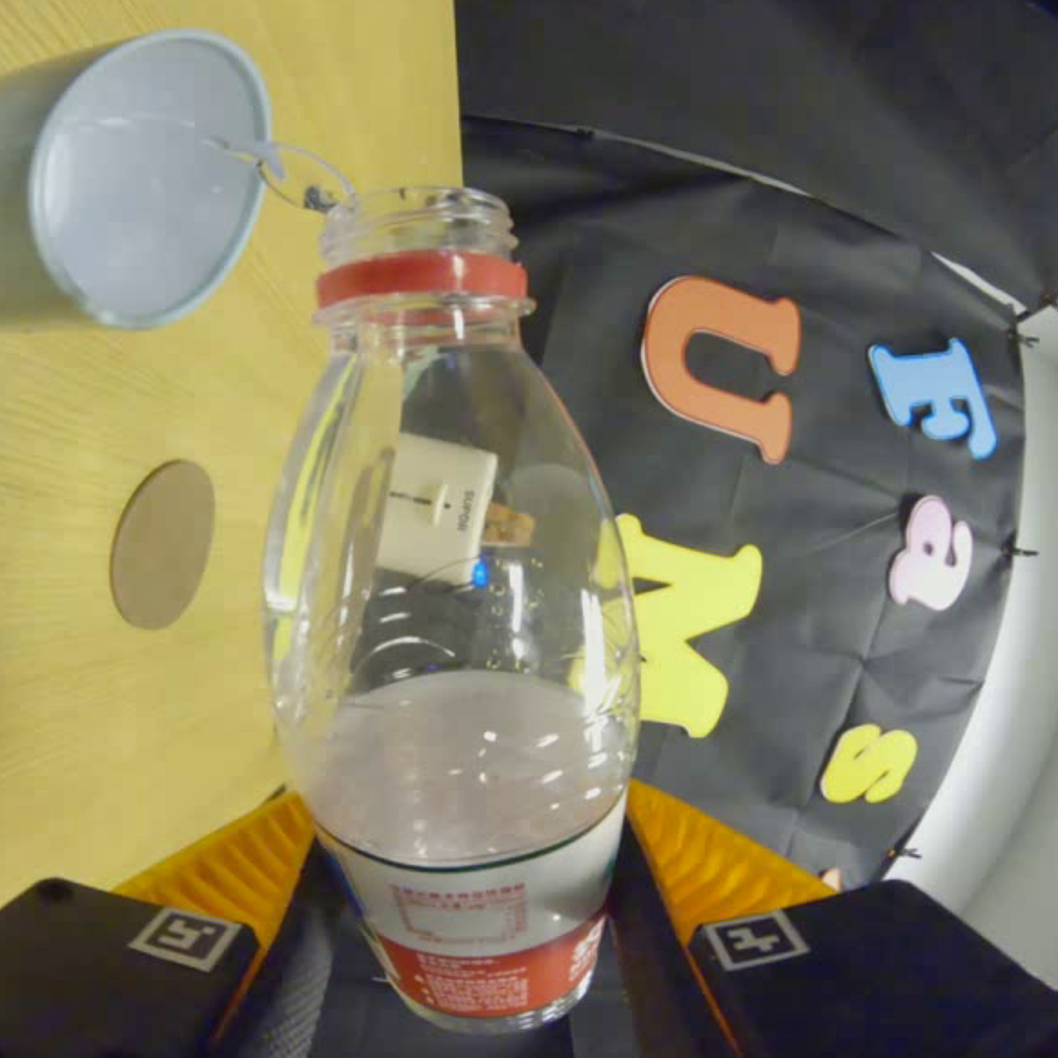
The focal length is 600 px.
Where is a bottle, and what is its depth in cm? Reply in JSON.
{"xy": [445, 567], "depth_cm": 8.2}
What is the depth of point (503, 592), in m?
0.084
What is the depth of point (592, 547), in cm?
9.0
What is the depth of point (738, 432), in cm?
88.8
